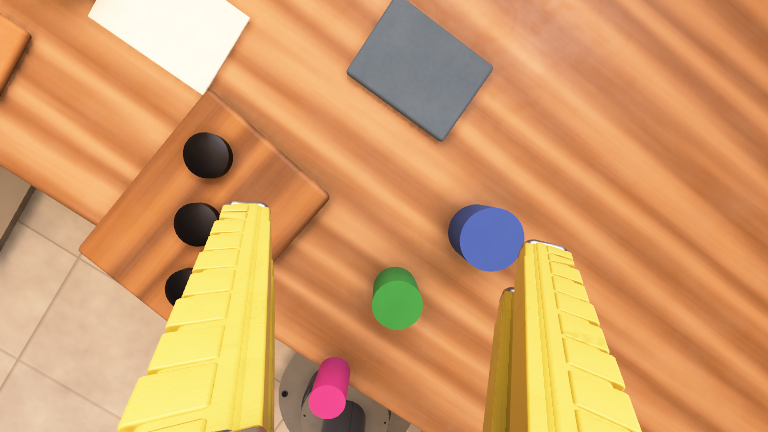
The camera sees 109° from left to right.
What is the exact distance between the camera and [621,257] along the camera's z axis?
1.005 feet

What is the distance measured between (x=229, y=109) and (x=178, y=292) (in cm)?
19.0

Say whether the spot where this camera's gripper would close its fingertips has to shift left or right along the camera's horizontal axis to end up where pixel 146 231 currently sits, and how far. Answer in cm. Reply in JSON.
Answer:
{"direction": "left", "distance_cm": 24.7}

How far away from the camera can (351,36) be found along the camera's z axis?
10.94 inches

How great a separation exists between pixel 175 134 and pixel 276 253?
0.153 m

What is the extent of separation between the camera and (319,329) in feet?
1.021

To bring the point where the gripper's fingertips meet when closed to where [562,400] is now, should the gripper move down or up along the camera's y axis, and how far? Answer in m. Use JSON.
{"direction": "down", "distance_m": 0.021}

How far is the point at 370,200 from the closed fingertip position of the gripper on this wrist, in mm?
157

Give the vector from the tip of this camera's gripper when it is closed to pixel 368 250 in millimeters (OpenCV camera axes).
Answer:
(-21, 16, 157)

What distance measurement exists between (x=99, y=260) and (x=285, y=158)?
0.221 meters

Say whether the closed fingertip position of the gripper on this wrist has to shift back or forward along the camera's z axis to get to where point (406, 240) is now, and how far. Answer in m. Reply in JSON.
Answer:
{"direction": "forward", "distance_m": 0.156}

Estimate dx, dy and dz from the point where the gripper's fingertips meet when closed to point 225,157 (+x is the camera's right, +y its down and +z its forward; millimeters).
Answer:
(-157, -78, 123)

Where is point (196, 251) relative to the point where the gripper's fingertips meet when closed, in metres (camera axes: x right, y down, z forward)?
(-0.198, 0.016, 0.142)

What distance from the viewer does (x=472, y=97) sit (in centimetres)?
27.9

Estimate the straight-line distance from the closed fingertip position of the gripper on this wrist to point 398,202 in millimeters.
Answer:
156

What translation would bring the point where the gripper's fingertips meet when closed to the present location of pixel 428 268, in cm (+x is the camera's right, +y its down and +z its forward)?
(4.5, 3.7, 16.0)

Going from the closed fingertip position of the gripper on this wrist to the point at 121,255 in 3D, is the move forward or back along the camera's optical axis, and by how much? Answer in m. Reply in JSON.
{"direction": "forward", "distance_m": 0.142}

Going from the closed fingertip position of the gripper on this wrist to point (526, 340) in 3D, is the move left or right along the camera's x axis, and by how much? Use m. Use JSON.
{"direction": "right", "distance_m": 0.036}

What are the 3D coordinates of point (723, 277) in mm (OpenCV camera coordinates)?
(379, 69, 310)

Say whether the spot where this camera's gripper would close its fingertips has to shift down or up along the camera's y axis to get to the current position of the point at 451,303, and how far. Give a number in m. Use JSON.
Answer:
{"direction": "down", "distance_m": 0.076}
